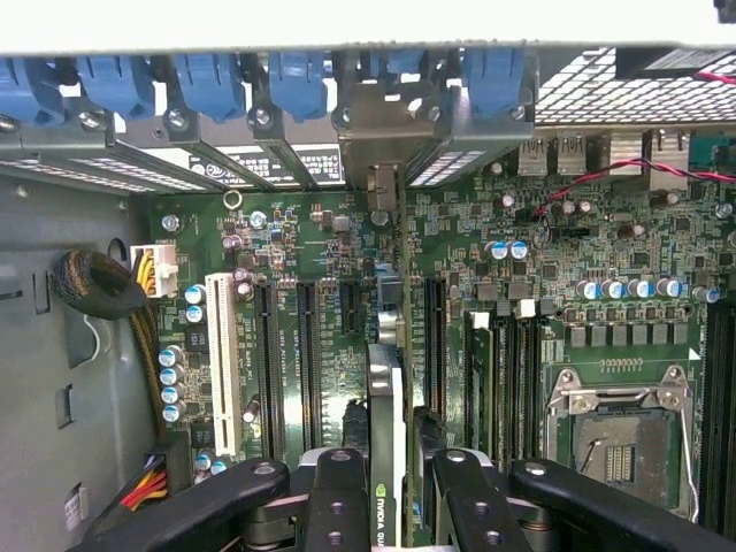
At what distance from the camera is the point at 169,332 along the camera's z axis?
22.0cm

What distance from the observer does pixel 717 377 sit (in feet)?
0.747

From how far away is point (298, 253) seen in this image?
0.219 m

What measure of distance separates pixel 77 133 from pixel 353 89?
2.61 inches

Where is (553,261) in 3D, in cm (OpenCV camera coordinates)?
(9.2, -1.0, 22.2)

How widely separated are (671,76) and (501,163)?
0.116m

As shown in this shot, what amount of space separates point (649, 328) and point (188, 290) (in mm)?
226

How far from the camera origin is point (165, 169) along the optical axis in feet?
0.491

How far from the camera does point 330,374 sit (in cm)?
22.4

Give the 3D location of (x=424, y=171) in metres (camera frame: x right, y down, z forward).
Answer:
(0.020, -0.039, 0.160)

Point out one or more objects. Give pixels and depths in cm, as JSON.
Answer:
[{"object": "processor socket", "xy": [616, 437], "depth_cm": 23.0}, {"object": "green motherboard", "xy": [552, 254], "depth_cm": 22.2}, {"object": "gpu", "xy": [389, 404], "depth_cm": 15.0}]

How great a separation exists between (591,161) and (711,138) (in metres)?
0.062

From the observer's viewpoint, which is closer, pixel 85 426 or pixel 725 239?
pixel 85 426

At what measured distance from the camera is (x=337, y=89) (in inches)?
4.14

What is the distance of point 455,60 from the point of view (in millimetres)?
102

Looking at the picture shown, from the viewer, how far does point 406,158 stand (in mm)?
135

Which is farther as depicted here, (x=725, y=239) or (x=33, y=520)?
(x=725, y=239)
